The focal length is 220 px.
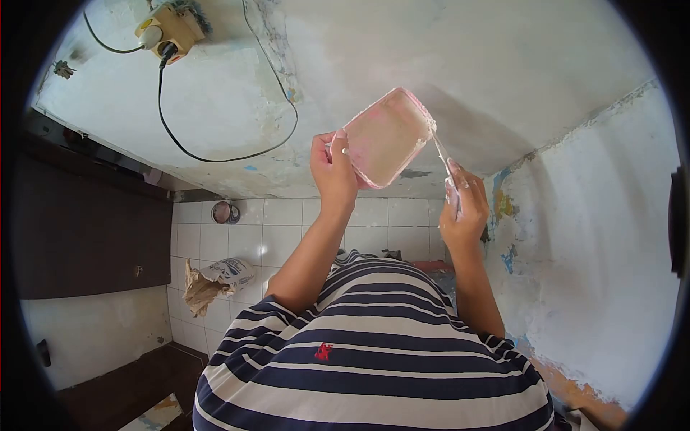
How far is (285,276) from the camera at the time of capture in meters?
0.354

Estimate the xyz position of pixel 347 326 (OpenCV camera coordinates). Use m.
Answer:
(-0.001, 0.126, 0.248)

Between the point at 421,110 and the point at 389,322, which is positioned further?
the point at 421,110

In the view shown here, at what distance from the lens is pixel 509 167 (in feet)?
2.492

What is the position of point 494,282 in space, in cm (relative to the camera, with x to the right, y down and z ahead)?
(69.8, 28.7, 86.4)

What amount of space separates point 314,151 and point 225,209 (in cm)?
137.7

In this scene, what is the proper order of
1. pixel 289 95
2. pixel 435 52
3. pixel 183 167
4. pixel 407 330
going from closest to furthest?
pixel 407 330, pixel 435 52, pixel 289 95, pixel 183 167

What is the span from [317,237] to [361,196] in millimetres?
1178

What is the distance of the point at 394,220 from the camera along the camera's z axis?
1.491 metres

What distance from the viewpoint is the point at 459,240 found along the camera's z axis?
306 mm

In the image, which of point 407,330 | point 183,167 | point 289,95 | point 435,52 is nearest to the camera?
point 407,330

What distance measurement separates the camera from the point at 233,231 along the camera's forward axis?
4.956 ft

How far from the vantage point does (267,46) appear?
0.269 m

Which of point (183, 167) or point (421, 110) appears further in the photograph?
point (183, 167)

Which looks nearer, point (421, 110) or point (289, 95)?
point (421, 110)

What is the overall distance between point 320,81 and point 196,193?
170.6cm

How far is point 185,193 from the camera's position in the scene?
5.195 feet

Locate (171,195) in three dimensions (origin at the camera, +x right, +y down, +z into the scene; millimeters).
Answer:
(-1629, -252, 1543)

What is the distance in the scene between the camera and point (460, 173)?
283 millimetres

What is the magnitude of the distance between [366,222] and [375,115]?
115.2 centimetres

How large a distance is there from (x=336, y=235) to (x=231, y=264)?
120.0 cm

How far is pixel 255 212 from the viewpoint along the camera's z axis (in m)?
1.532

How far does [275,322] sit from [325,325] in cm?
9.5
